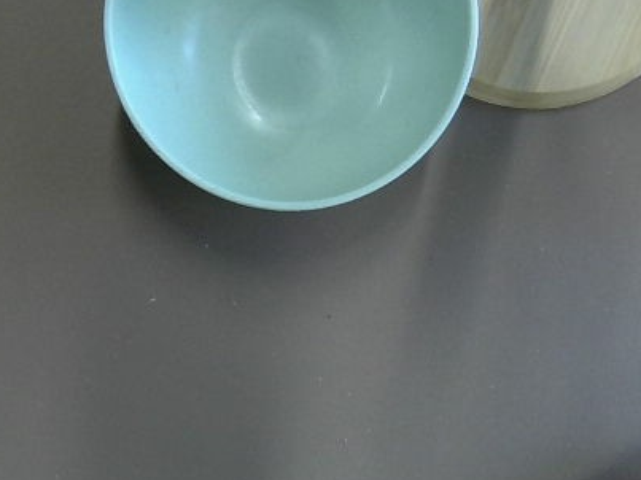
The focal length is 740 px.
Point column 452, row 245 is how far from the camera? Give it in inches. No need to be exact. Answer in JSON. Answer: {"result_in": 13}
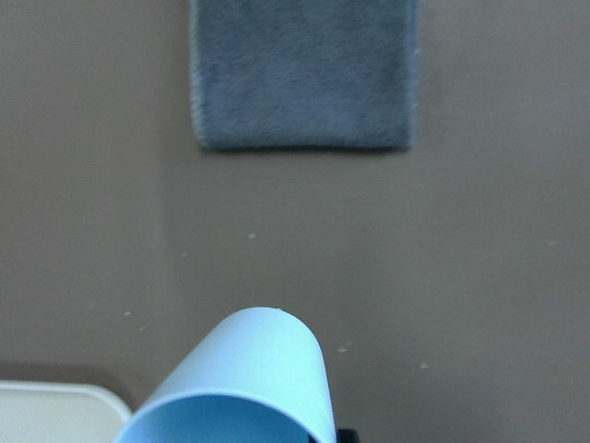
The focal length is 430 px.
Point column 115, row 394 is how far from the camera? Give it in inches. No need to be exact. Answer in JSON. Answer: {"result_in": 11}
